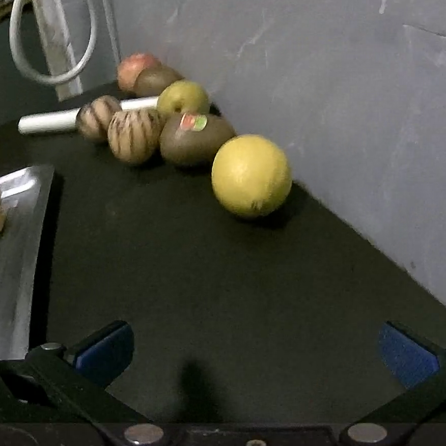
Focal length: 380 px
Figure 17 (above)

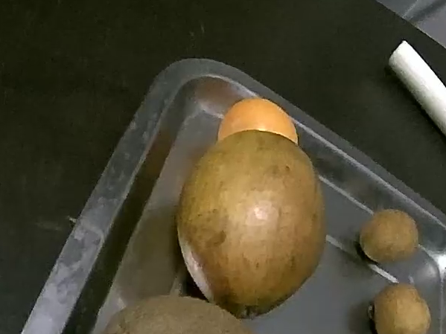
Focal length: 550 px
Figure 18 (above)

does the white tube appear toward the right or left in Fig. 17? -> left
